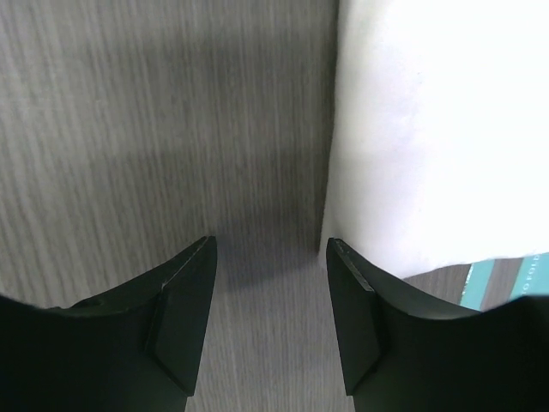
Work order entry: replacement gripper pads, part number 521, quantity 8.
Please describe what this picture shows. The picture shows two black gripper fingers above a grey, finely streaked surface, with a plain white object at the upper right and light blue stripes near the right edge.
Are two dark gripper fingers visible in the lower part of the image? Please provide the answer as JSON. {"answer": "yes"}
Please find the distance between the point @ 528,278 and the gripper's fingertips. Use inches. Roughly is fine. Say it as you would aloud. Nine inches
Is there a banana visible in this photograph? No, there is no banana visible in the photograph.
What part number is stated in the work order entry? Part number 521.
